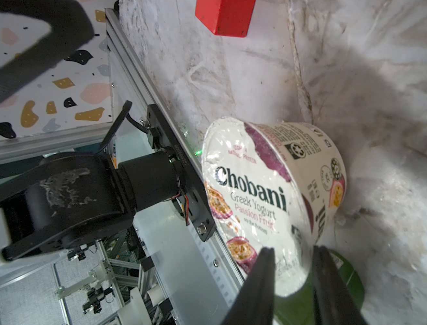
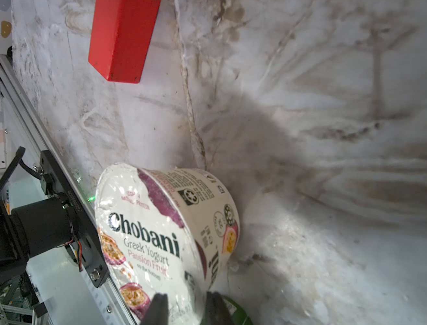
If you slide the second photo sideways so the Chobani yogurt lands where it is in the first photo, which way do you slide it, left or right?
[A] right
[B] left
A
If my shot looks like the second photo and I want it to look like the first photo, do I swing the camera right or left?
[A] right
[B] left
B
